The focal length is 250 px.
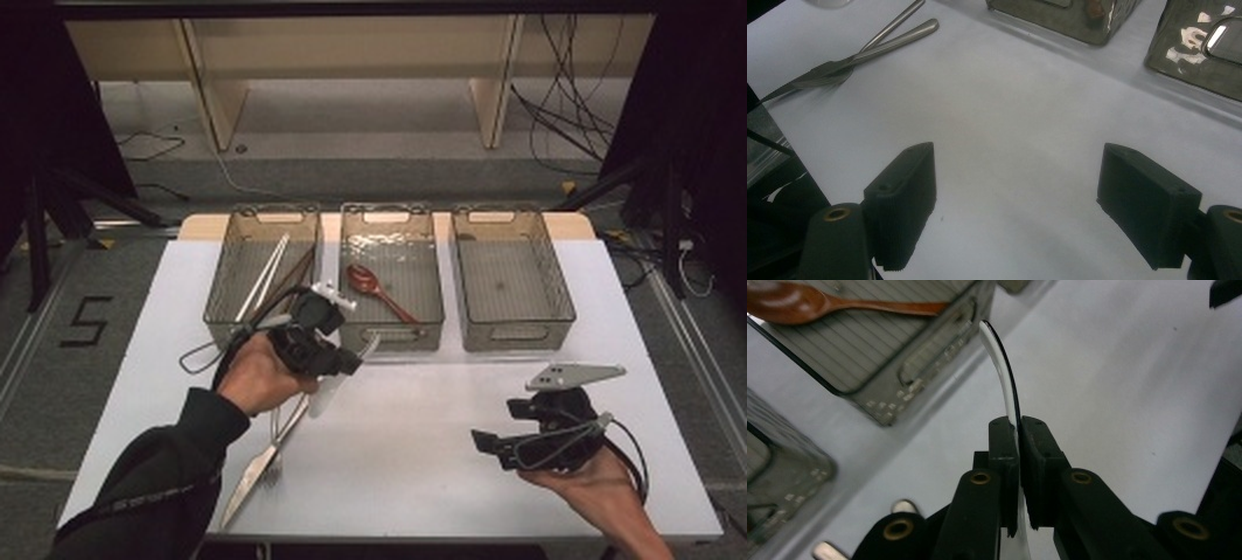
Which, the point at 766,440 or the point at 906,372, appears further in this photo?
the point at 906,372

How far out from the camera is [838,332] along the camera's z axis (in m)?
0.229

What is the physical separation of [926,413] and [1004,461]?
0.518ft

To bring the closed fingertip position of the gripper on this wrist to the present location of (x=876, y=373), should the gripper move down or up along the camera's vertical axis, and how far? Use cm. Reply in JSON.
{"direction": "up", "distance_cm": 3.4}

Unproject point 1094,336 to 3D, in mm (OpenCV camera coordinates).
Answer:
(106, -89, 268)

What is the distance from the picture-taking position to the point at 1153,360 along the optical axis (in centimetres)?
27.1

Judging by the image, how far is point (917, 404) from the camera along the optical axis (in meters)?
0.222

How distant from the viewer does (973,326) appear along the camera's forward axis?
0.223 metres

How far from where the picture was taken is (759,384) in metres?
0.209

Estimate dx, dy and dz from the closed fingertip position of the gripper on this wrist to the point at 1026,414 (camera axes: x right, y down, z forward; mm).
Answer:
(20, -13, 121)

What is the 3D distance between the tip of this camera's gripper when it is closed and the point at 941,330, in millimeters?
104

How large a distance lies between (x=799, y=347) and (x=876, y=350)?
65mm

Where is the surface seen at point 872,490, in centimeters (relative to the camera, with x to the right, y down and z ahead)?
(-9.6, 5.5, 19.9)

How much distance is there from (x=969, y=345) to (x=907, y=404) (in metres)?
0.082

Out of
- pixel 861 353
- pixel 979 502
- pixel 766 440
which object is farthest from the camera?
pixel 861 353

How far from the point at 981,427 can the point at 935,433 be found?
0.040 metres

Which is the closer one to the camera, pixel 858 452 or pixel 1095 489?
pixel 1095 489

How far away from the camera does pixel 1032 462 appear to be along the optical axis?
8.3cm

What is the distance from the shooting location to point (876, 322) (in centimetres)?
23.7

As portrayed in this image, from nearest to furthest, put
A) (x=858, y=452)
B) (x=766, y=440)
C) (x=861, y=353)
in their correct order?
(x=766, y=440) → (x=858, y=452) → (x=861, y=353)

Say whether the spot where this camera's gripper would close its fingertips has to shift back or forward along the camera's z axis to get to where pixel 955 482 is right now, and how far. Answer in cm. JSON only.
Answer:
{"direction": "forward", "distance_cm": 9.6}

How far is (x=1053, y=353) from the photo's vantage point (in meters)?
0.256

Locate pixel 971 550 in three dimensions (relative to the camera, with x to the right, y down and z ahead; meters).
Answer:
(-0.004, 0.025, 0.048)

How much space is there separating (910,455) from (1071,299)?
0.234m

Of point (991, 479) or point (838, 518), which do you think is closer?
point (991, 479)

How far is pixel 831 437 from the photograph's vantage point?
0.673 feet

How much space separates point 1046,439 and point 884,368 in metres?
0.109
